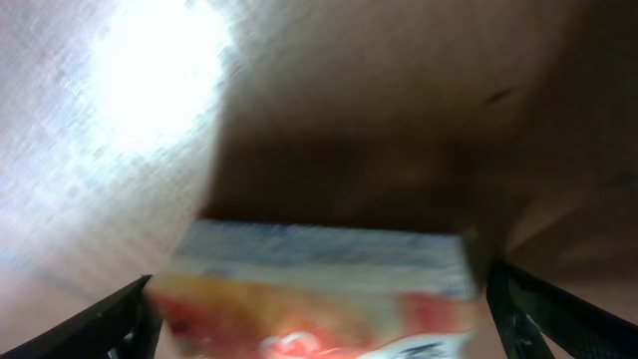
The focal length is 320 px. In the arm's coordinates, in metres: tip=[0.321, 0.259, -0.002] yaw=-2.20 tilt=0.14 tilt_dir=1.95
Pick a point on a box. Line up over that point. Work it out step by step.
Box: pixel (319, 284)
Where the gripper would land: (315, 296)
Offset right in the image: about 0.001 m
Offset up in the image: about 0.017 m
Image right, in the arm's axes = (cos(yaw), sin(yaw)) = (cos(-2.20), sin(-2.20)) = (-0.589, -0.808)
Image up, in the arm's axes = (-sin(yaw), cos(yaw)) = (0.808, -0.589)
Move = offset right * image right + offset up * image up = 0.001 * (-0.589, -0.808) + 0.017 * (0.808, -0.589) = (0.013, -0.011) m
New position = tip + move = (0.321, 0.259) + (0.013, -0.011) = (0.334, 0.248) m
Distance to move = sqrt(0.013^2 + (-0.011)^2) = 0.017 m
Already lined up (within 0.02 m)? 0.017 < 0.02, so yes
